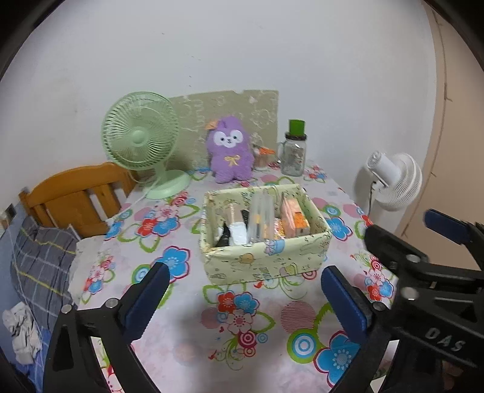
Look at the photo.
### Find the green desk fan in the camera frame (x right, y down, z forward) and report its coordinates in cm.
(-24.5, -19.8, 35.8)

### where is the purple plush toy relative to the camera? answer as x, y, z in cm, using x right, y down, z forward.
(-5.1, -21.3, 54.6)

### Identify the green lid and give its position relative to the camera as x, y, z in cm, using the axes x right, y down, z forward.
(16.1, -26.2, 51.3)

